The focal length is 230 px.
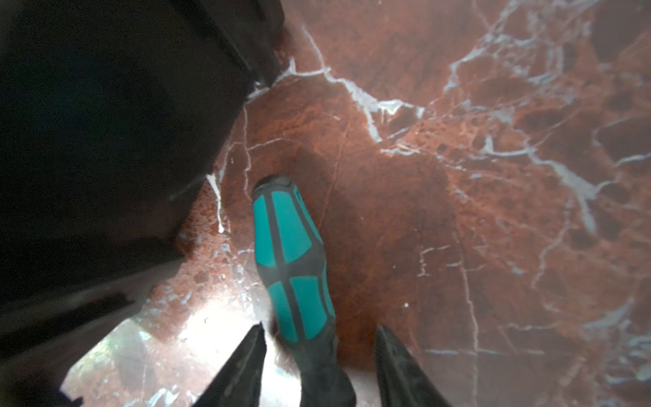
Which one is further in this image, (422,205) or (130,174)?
(422,205)

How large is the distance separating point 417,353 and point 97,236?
0.12 meters

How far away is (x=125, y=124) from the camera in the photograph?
0.06m

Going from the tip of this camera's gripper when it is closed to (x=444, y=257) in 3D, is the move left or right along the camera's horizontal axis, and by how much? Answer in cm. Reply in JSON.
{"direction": "right", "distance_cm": 5.4}

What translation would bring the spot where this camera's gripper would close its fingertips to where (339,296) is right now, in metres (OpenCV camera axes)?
(0.010, -0.013, 0.006)

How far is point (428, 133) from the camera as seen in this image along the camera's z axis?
9.7 cm

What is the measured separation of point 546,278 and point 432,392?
0.07 metres

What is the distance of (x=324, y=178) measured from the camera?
102mm

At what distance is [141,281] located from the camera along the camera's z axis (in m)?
0.09

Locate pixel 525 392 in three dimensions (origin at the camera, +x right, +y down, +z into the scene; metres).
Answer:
(0.082, 0.070, 0.090)

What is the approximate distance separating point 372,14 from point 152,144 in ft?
0.33

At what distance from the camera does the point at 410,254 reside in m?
0.10

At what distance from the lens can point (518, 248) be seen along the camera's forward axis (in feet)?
0.30

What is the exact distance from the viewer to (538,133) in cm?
9.1

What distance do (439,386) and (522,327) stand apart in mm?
40

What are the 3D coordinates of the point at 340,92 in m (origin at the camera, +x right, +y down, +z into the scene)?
(0.010, -0.047, 0.102)

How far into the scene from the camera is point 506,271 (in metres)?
0.09

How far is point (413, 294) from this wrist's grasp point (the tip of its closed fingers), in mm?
44

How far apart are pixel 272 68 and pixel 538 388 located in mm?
163

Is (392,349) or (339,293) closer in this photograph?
(392,349)

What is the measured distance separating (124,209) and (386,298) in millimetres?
102

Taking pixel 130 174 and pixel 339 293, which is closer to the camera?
pixel 130 174

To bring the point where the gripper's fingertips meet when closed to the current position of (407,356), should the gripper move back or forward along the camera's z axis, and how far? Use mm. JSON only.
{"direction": "back", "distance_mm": 22}

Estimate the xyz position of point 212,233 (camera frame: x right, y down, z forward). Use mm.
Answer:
(-50, 13, 108)

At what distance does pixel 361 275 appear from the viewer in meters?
0.10
